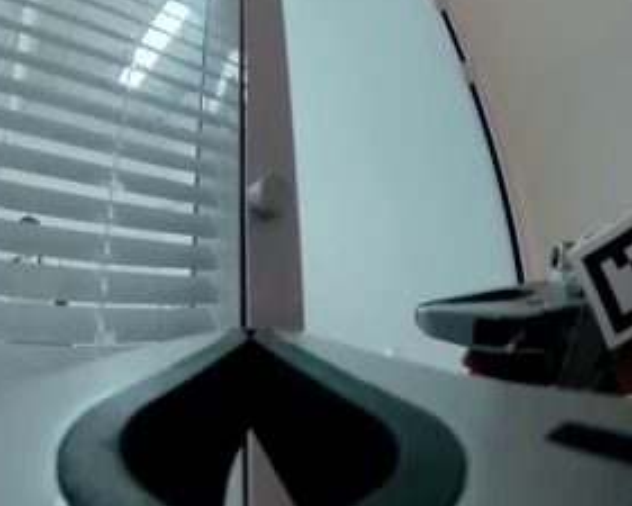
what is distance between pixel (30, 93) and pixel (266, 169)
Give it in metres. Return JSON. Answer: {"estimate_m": 0.17}
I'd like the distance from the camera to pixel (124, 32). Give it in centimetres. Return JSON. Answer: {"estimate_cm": 18}
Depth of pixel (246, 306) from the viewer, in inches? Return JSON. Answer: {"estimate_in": 9}
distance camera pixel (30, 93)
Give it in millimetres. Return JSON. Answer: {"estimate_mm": 138}
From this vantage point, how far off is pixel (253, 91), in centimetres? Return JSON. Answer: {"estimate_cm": 25}
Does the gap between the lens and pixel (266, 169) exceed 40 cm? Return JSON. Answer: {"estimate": false}
